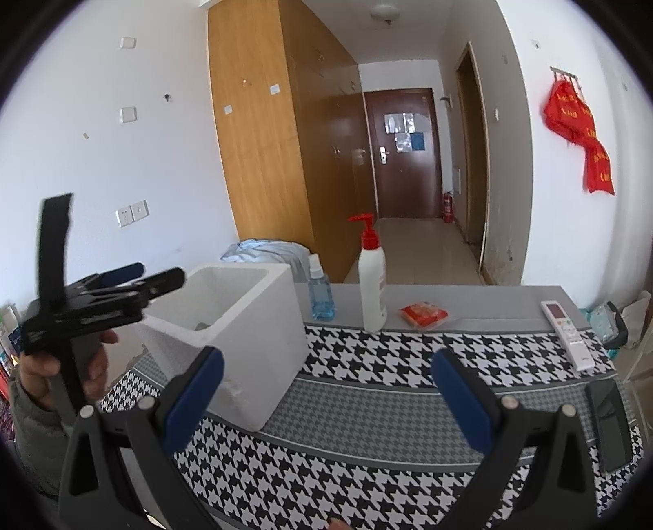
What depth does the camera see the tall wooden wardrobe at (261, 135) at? 4.2 feet, roughly.
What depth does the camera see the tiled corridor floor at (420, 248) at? 8.4 feet, roughly.
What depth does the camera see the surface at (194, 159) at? 4.0 feet, roughly.
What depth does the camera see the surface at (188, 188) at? 4.0 feet, roughly.
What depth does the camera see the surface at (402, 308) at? 1.4 feet, roughly.
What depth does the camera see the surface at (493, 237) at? 5.2 feet, roughly.
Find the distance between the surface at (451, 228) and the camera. About 9.8 feet from the camera.
